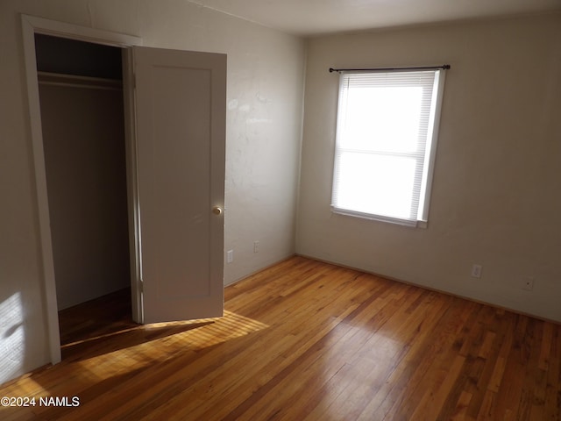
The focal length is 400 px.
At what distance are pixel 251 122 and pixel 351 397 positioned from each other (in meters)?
2.59

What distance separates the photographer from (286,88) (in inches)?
168

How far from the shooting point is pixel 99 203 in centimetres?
359

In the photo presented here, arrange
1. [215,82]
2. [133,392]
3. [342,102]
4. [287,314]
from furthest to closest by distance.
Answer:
[342,102] → [287,314] → [215,82] → [133,392]

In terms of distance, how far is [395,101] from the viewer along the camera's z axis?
3932 mm

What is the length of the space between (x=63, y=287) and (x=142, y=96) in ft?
6.03

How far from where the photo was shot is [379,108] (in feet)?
13.3

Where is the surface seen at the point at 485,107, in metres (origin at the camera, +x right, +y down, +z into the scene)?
(1.82, -0.92, 3.53)

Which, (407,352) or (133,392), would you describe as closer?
(133,392)

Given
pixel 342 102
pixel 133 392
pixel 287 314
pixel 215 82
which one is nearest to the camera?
pixel 133 392

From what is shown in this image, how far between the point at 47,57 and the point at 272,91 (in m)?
1.99

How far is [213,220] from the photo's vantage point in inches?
124

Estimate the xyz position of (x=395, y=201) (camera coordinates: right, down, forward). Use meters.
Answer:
(1.19, -0.09, 4.10)

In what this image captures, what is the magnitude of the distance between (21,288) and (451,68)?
3792 millimetres

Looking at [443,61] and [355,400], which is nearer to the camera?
[355,400]

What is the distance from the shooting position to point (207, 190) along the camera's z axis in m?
3.07

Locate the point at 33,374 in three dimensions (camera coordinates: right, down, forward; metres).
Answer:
(-1.54, 1.03, 2.48)

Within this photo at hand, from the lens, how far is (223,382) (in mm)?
2496

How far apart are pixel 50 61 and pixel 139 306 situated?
207 cm

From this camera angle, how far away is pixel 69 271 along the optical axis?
11.3ft

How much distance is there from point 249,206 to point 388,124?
1.64m

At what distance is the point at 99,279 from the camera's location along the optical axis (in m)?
3.68

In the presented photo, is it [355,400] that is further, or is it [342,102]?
[342,102]
